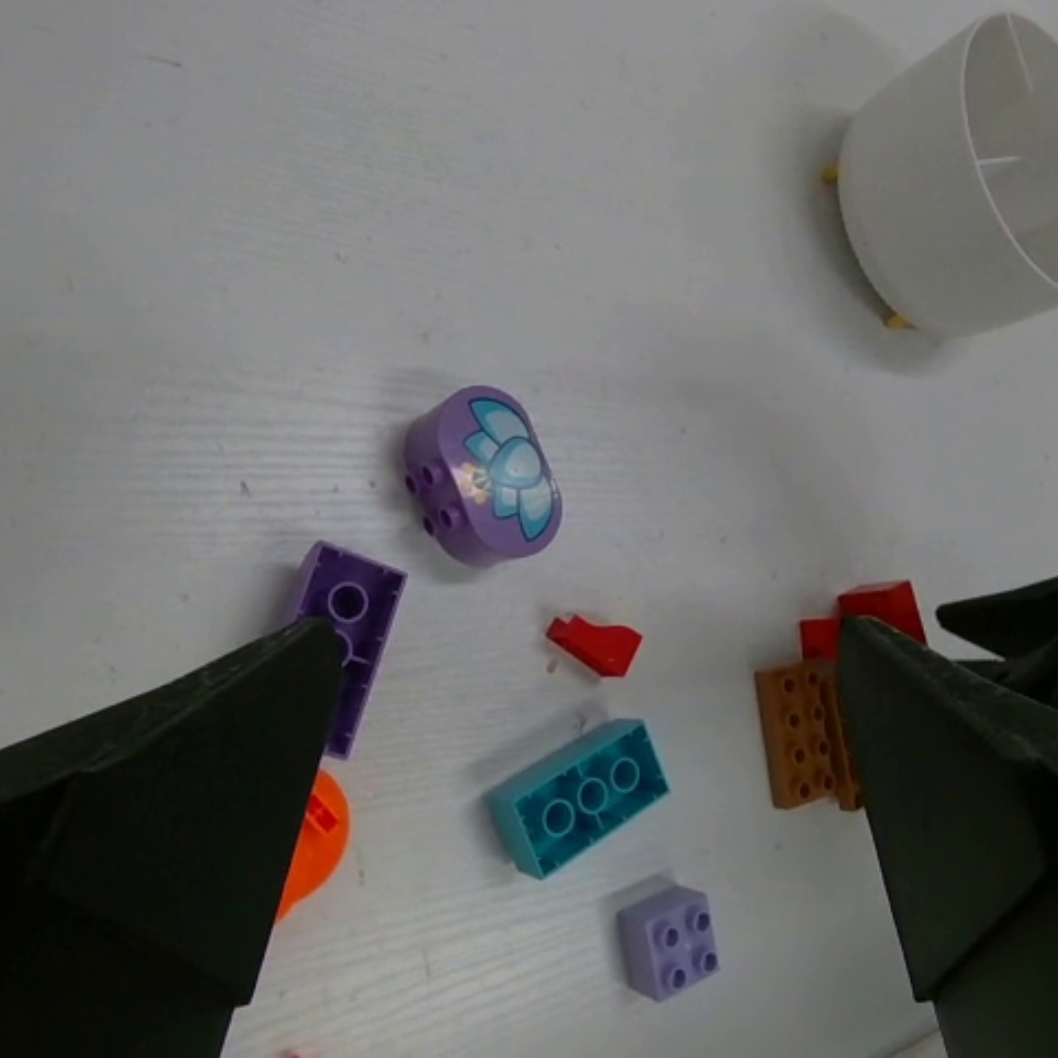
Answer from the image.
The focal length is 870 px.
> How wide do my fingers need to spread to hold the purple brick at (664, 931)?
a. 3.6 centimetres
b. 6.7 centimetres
a.
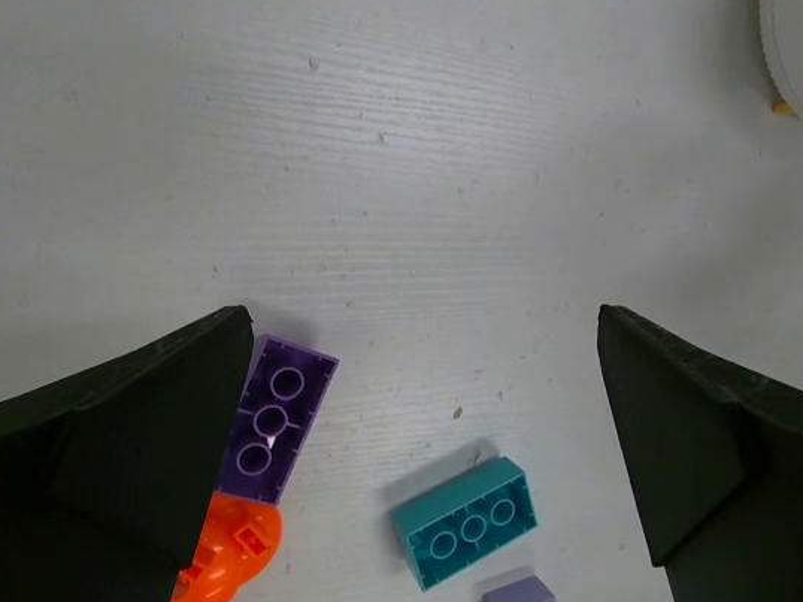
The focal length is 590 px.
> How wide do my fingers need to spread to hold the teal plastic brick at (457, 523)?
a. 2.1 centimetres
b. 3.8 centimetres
b.
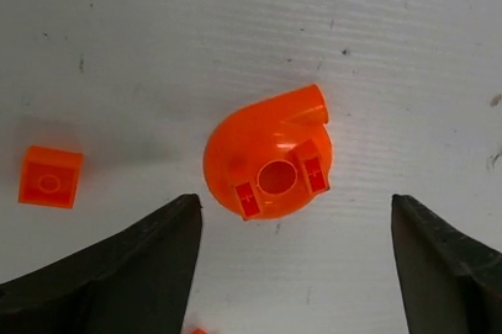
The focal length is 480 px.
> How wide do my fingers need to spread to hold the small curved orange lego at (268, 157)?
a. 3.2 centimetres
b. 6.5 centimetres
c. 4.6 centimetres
c.
